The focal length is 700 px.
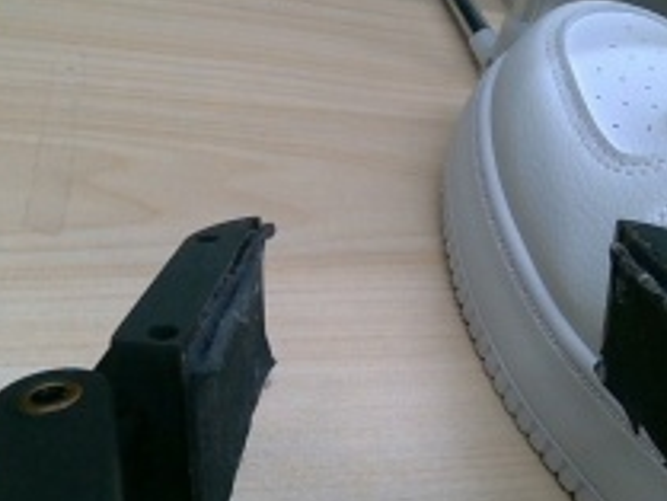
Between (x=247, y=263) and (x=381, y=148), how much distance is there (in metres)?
0.14

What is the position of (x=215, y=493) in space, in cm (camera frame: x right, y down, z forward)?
(-1.3, 2.7, 7.9)

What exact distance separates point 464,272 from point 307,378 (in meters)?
0.05

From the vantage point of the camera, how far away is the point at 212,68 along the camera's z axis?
0.24 metres

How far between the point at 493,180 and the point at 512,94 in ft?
0.09

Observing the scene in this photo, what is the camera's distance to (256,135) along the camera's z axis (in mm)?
222

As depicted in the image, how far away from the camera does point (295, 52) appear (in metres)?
0.26

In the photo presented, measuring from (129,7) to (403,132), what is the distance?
0.379 feet

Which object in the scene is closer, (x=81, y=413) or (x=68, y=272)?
(x=81, y=413)

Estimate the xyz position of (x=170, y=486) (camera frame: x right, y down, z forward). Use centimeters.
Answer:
(-1.7, 2.5, 7.5)

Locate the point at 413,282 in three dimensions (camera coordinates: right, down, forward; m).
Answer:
(0.022, 0.009, 0.188)

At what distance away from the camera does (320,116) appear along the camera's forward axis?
235 mm

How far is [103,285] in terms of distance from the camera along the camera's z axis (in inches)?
6.70

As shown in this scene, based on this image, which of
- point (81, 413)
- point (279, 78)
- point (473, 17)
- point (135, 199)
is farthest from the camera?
point (473, 17)

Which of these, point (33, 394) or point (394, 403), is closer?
point (33, 394)

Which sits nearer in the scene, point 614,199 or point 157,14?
point 614,199

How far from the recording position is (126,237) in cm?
18.2

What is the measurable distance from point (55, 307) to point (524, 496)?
11.4cm

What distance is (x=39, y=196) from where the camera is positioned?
187mm

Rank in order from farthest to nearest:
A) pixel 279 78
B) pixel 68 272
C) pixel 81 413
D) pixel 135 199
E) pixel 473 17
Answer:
pixel 473 17 → pixel 279 78 → pixel 135 199 → pixel 68 272 → pixel 81 413

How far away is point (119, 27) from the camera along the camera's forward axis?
0.828 feet

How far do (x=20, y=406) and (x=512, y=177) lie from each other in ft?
0.43

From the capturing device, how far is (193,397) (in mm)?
72
